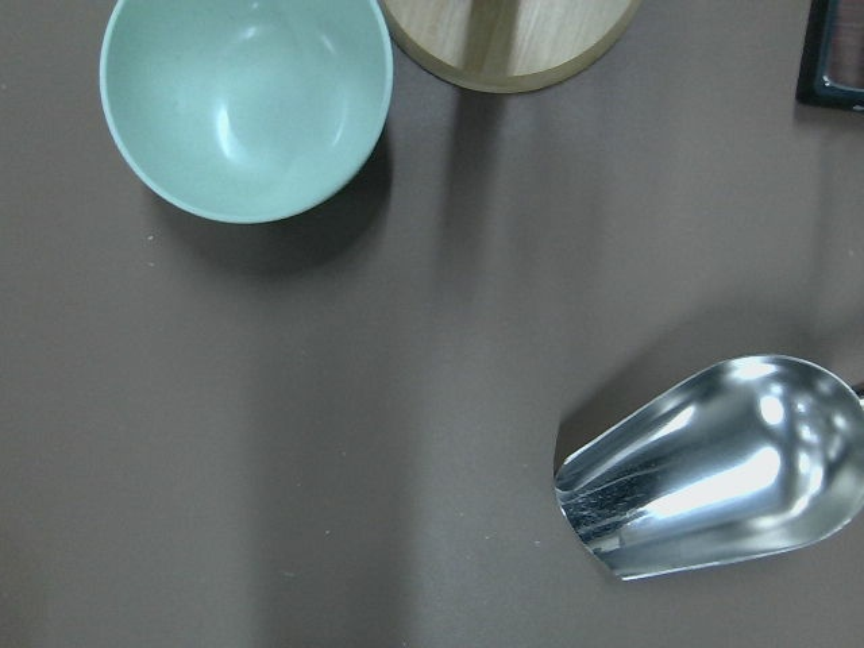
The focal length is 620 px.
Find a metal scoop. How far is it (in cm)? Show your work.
Pixel: (739, 466)
Endpoints: (694, 376), (734, 562)
Size in pixels = √((734 - 694)² + (562 - 376)²) = 190 px
Real size ≈ 9.6 cm
Distance from the camera = focal length × real size / size in pixels = 620 × 9.6 / 190 = 31.3 cm
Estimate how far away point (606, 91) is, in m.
0.326
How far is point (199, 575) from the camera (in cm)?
34.5
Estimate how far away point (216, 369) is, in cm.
34.1
